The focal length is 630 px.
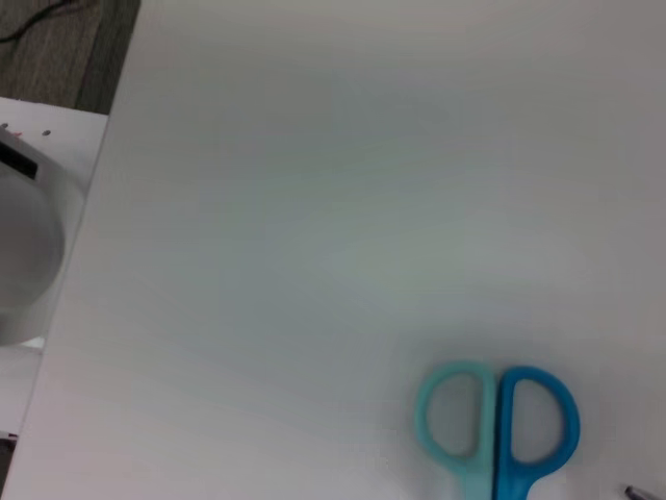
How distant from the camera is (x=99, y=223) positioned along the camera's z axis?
0.23 meters

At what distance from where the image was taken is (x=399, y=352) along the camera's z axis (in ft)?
0.70

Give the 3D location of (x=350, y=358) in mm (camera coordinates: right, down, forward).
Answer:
(4, 37, 214)

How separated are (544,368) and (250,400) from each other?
0.324 feet

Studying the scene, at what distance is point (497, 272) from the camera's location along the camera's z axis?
21.6 centimetres

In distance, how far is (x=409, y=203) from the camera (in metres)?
0.22

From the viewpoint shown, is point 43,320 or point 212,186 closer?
point 212,186

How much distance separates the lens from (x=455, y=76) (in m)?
0.23

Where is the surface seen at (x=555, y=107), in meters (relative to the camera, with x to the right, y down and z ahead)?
(0.077, -0.051, 0.227)

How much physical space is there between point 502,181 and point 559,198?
0.02 m

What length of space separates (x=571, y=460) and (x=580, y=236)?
0.07 meters

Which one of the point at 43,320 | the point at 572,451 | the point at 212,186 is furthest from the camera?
the point at 43,320

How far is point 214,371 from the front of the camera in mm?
216

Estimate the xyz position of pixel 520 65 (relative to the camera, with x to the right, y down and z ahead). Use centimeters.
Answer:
(6.6, -6.8, 23.1)

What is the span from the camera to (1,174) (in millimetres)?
565

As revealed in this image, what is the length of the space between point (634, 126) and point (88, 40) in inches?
43.84

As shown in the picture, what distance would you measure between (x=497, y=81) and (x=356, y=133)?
5.5 centimetres

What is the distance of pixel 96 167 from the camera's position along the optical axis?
0.772 feet

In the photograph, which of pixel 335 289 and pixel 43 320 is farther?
pixel 43 320

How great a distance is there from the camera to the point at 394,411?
0.21 m

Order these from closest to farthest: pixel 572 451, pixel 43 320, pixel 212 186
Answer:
1. pixel 572 451
2. pixel 212 186
3. pixel 43 320

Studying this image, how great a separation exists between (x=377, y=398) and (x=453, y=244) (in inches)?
2.31
